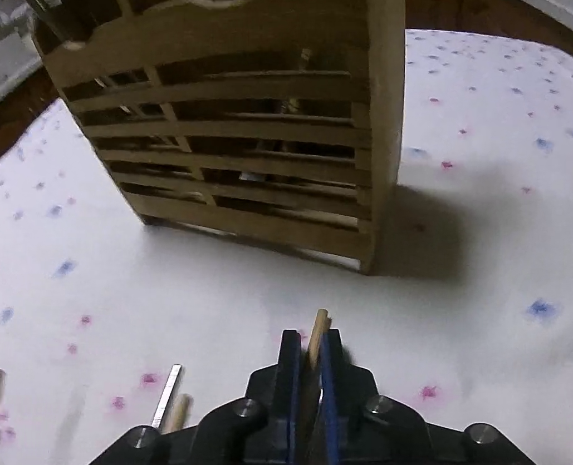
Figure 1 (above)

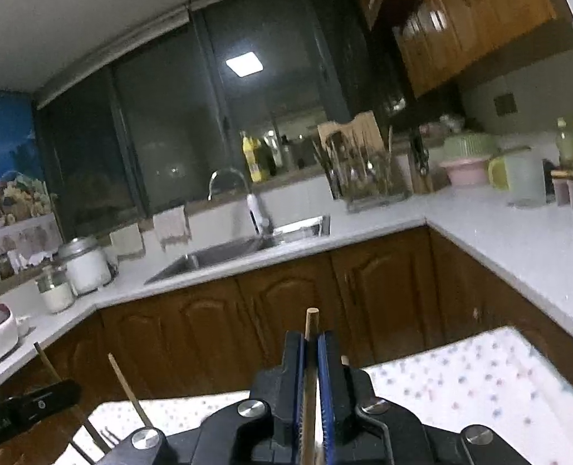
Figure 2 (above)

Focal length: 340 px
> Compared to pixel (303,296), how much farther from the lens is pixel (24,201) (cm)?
51
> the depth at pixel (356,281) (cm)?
119
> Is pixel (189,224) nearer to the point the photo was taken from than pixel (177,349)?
No
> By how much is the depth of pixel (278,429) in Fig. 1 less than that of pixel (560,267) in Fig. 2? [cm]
37
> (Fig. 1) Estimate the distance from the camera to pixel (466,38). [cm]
32
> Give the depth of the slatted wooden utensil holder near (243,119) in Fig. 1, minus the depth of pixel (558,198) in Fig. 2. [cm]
-61
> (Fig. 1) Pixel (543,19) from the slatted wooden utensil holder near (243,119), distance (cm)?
64
